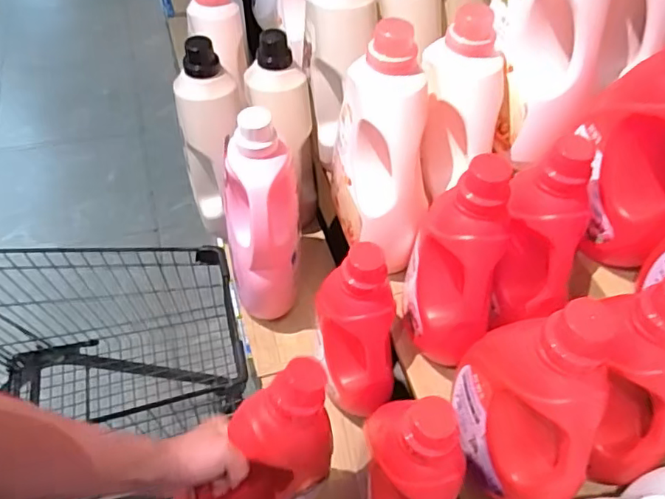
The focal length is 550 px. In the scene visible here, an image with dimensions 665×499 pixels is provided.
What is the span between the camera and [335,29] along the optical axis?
93.4 cm

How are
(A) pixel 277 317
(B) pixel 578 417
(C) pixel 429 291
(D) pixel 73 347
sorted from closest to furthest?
(B) pixel 578 417 < (C) pixel 429 291 < (A) pixel 277 317 < (D) pixel 73 347

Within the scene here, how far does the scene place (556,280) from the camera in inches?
29.36

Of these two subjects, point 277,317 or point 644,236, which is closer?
point 644,236

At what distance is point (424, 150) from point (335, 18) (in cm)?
26.8

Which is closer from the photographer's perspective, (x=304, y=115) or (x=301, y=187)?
(x=304, y=115)

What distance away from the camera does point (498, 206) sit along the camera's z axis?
0.634m

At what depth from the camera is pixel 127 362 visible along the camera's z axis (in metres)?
1.376

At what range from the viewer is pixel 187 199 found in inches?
94.72

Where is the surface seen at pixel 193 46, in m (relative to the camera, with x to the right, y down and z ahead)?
(-0.233, -0.341, 0.932)

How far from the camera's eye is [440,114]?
0.839 m

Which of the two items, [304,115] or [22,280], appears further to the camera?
[22,280]

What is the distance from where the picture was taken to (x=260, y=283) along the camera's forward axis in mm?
917

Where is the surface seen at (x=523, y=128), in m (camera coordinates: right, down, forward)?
(0.293, -0.185, 0.851)

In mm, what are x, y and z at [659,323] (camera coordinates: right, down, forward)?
(326, 74, 552)

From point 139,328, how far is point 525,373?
3.338 feet

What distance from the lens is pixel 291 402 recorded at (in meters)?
0.575

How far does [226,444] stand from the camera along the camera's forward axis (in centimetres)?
58.4

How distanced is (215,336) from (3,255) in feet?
1.612

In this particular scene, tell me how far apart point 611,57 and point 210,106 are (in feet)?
2.187

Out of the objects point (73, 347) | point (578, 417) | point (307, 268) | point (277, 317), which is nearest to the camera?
point (578, 417)

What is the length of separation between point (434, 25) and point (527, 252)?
0.484 metres

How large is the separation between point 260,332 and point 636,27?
0.791m
